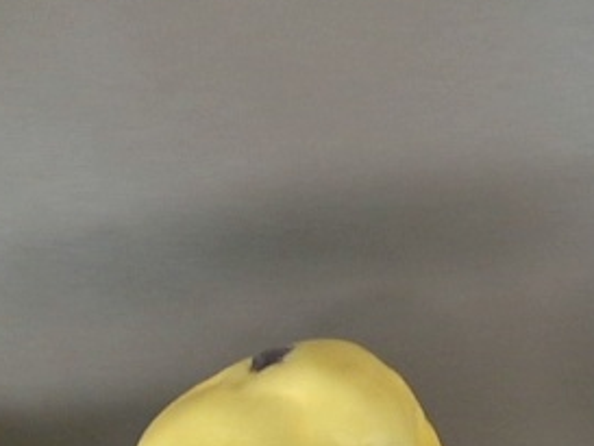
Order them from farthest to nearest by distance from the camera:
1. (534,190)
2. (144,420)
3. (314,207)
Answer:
1. (144,420)
2. (314,207)
3. (534,190)

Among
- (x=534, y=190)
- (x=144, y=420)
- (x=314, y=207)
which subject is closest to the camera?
(x=534, y=190)

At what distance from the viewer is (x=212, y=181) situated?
29.1 cm

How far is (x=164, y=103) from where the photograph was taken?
29.4 cm

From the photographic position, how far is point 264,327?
0.289 m

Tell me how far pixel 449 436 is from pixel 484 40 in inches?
5.02

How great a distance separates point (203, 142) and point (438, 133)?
0.264ft

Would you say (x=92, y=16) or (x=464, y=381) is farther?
(x=92, y=16)

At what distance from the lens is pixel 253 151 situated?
0.285 m

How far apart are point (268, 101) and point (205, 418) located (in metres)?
0.156

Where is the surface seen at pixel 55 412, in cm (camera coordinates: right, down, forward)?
(-9.0, 7.1, 31.9)

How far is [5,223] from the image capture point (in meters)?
0.318

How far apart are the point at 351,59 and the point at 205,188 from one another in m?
0.066

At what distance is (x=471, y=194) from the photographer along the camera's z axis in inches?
10.38

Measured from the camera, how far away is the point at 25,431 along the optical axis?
0.324m

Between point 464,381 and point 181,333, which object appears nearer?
point 464,381

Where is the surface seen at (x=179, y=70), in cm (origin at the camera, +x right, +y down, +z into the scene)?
(-3.9, -5.2, 29.1)

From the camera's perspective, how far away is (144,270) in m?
0.302

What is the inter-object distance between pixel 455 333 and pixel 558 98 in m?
0.081

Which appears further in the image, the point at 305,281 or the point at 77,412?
the point at 77,412

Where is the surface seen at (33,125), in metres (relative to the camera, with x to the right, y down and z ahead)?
(-0.094, -0.035, 0.310)

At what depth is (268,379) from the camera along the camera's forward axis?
0.489ft

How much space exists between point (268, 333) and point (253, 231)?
3.5cm
